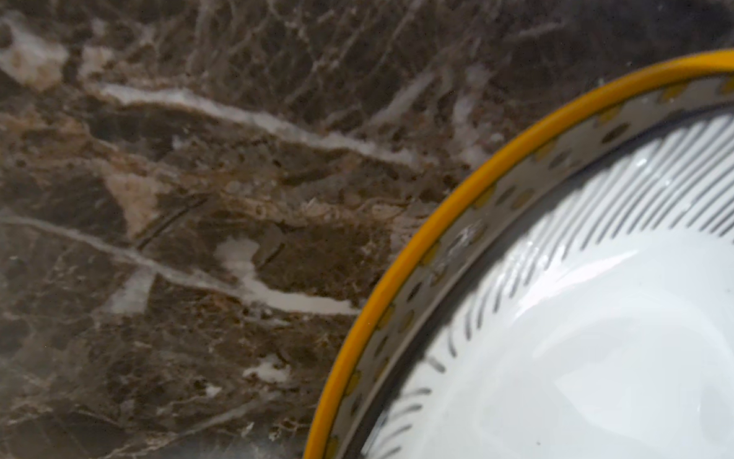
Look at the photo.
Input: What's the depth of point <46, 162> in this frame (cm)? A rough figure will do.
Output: 10 cm.
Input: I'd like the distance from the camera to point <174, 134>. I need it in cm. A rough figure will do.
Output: 10 cm.
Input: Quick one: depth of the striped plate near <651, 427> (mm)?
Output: 119 mm.
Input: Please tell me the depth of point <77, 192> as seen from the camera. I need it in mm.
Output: 100 mm.
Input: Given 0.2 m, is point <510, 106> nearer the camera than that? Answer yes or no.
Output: Yes.
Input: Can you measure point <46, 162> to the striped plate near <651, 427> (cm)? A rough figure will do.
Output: 17 cm.
